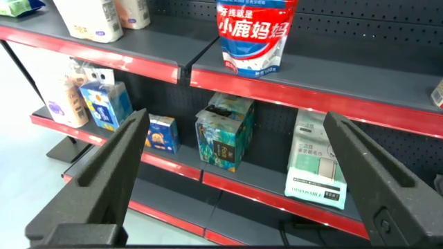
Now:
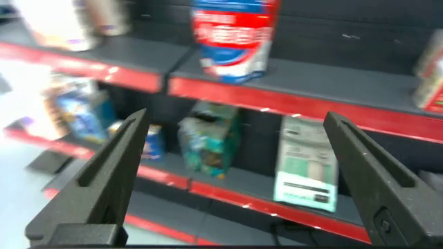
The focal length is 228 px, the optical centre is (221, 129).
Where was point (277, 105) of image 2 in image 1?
[293, 99]
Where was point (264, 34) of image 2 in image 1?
[283, 30]
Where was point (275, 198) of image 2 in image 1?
[285, 193]
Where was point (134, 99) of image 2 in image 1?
[151, 92]
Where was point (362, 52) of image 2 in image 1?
[380, 51]
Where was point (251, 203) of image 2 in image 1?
[260, 196]
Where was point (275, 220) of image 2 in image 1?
[284, 216]
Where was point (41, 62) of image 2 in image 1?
[68, 52]
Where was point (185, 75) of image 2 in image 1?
[203, 68]
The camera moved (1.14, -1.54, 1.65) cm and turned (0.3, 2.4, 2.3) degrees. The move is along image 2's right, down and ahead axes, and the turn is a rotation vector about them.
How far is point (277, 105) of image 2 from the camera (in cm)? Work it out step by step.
In image 1: (293, 99)
Lens distortion: small
Corrected for the turn = (293, 99) rotated by (-0.3, -2.4, -2.3) degrees = (281, 98)
Shift in y = 98 - 105 = -7 px, too small to triangulate
Depth by eye ~ 44.8 cm
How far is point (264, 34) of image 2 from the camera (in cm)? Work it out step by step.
In image 1: (283, 30)
Lens distortion: small
Corrected for the turn = (283, 30) rotated by (-0.3, -2.4, -2.3) degrees = (269, 30)
Shift in x = 269 - 264 = 5 px, too small to triangulate
Depth by eye ~ 40.9 cm
